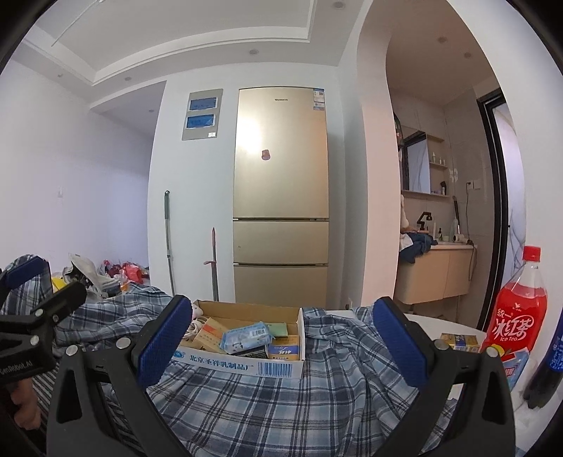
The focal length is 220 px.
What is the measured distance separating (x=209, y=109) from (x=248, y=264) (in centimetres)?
140.0

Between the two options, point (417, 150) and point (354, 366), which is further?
point (417, 150)

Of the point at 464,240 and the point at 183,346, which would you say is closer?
the point at 183,346

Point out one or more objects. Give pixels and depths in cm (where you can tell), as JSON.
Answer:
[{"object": "cardboard box", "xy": [246, 365], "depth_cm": 26.7}, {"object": "blue tissue packet", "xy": [246, 338], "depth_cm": 29.7}, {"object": "gold fridge", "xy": [279, 175], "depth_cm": 113.0}, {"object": "small yellow carton", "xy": [459, 340]}, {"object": "red iced tea bottle", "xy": [514, 316]}, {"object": "dark bottle", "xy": [549, 358]}]

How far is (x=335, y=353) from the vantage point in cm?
32.3

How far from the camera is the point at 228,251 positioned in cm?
167.4

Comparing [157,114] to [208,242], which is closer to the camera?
[208,242]

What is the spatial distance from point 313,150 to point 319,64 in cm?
125.2

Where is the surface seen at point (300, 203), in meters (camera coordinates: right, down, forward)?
(0.104, -0.167, 1.139)

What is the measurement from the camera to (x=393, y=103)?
1.55 metres

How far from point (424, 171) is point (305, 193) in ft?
4.40

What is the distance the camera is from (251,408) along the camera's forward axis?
203 mm

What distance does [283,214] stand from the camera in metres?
1.14

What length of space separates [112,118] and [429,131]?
3.96 metres

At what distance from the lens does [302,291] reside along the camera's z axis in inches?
45.84

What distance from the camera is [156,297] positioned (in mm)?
486

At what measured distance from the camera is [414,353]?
0.207 feet

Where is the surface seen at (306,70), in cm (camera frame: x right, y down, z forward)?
(24.0, -151.9, 157.1)
